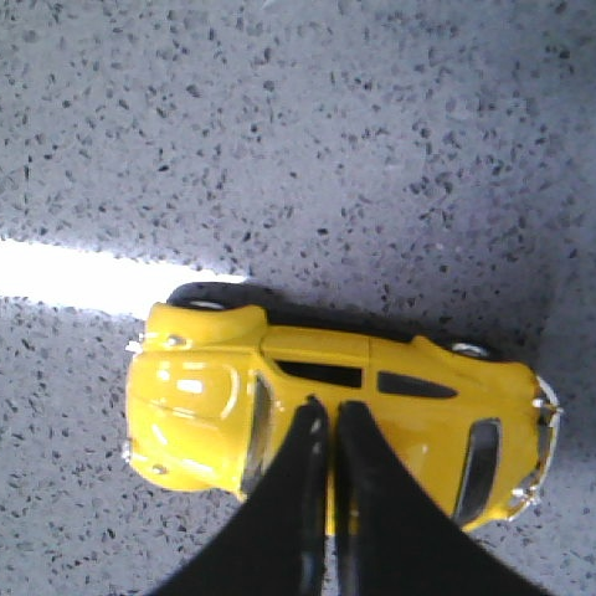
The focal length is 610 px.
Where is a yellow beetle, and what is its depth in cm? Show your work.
Position in the image: (220, 378)
Endpoints: (128, 377), (555, 435)
Size in the image = √((555 - 128)² + (435 - 377)²) = 431 px
Physical size ≈ 10.7 cm
Depth = focal length × physical size / size in the image = 610 × 10.7 / 431 = 15.1 cm
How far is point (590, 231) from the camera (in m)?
0.16
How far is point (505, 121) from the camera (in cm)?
15.8
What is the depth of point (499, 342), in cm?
16.8
